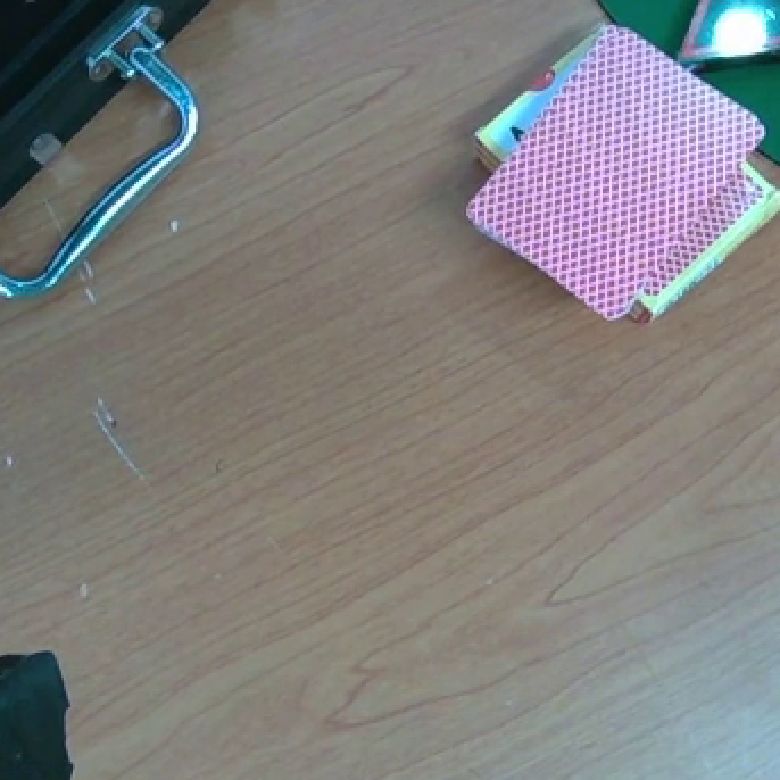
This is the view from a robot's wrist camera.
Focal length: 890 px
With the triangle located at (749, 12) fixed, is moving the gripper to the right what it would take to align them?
Yes.
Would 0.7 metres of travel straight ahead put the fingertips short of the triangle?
No.
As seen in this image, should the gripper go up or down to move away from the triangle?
Down.
